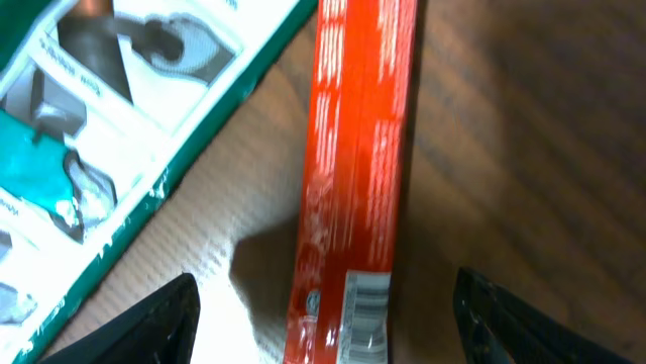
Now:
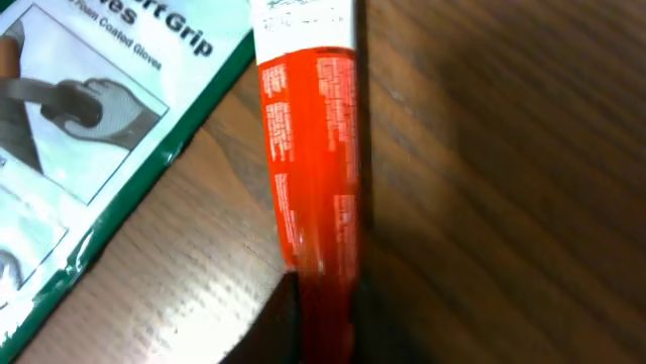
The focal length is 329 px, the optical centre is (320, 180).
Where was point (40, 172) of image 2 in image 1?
[131, 102]
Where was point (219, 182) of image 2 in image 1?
[289, 119]
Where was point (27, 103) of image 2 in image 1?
[120, 38]
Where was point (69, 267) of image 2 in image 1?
[155, 192]
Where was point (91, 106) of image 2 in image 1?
[174, 42]
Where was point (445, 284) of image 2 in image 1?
[508, 224]
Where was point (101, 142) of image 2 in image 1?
[183, 76]
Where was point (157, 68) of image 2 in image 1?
[235, 7]
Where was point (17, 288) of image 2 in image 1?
[113, 208]
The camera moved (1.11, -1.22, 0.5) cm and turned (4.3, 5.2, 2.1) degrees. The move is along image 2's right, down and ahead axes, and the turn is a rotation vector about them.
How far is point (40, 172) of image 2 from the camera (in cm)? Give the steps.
Match in image 1: (131, 102)
Lens distortion: small
With the camera's turn undone = (131, 102) rotated by (-4.3, -5.2, -2.1) degrees = (90, 132)
Parallax in x = 90 − 40 = 50 px
Pixels from centre = 90 − 320 = -230 px
Depth = (focal length × move right − pixels from centre × move ahead) ÷ parallax = (329 × 1.11 − (-230) × 0.5) ÷ 50 = (365.19 − (-115)) ÷ 50 = 480.19 ÷ 50 = 9.6 cm
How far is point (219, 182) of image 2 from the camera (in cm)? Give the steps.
Match in image 1: (289, 119)
Lens distortion: small
With the camera's turn undone = (289, 119) rotated by (-4.3, -5.2, -2.1) degrees = (257, 145)
Parallax in x = 257 − 219 = 38 px
Pixels from centre = 257 − 320 = -63 px
Depth = (focal length × move right − pixels from centre × move ahead) ÷ parallax = (329 × 1.11 − (-63) × 0.5) ÷ 38 = (365.19 − (-31.5)) ÷ 38 = 396.69 ÷ 38 = 10.4 cm
